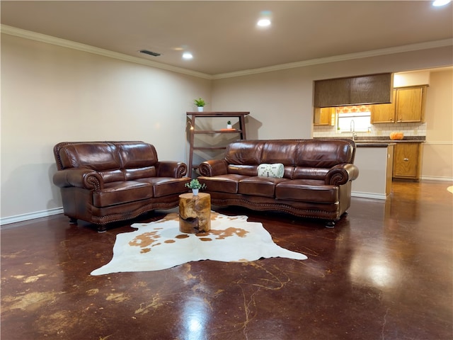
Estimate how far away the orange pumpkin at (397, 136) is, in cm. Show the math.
Edges: (389, 136), (404, 136)
Actual size ~ 35.6 cm
Size in the image = 404 - 389 = 15 px
Focal length ~ 290 px
Depth = focal length * actual size / size in the image = 290 * 35.6 / 15 = 688.3 cm
